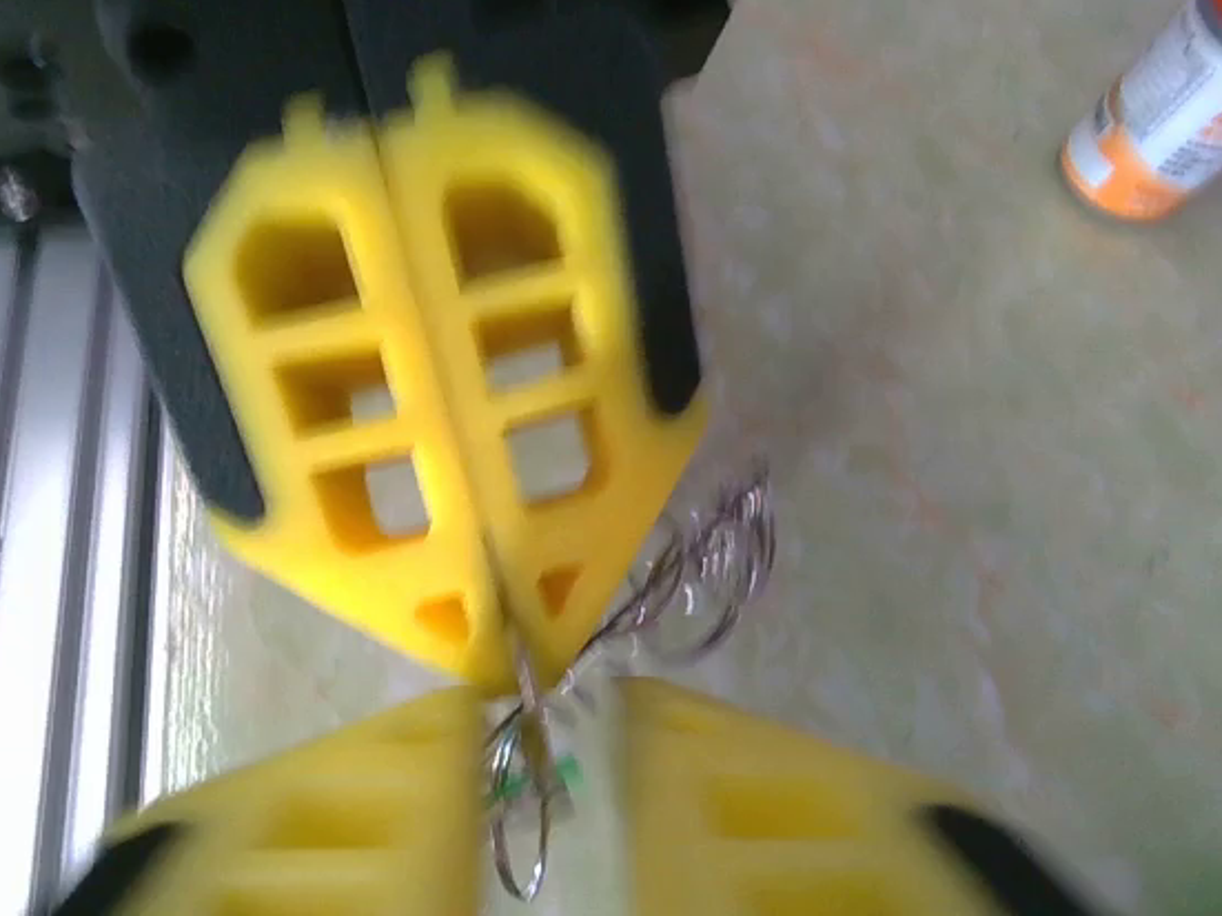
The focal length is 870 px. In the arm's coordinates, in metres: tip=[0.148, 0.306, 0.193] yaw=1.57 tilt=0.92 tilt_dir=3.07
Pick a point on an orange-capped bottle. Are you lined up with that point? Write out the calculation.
Orange-capped bottle: at (1163, 107)
Going straight down, the gripper lands at: (552, 723)
Gap right in the image ≈ 0.244 m
Gap up in the image ≈ 0.224 m
Image right, in the arm's axes = (cos(yaw), sin(yaw)) = (cos(1.57), sin(1.57)) = (0.001, 1.000)
Image up, in the arm's axes = (-sin(yaw), cos(yaw)) = (-1.000, 0.001)
Move = gap right × image right + gap up × image up = 0.244 × (0.001, 1.000) + 0.224 × (-1.000, 0.001) = (-0.224, 0.244) m
Target = tip + move = (0.148, 0.306) + (-0.224, 0.244) = (-0.076, 0.550) m
Distance to move = √((-0.224)² + 0.244²) = 0.331 m
Lined up (within 0.02 m)? 0.331 ≥ 0.02, so no
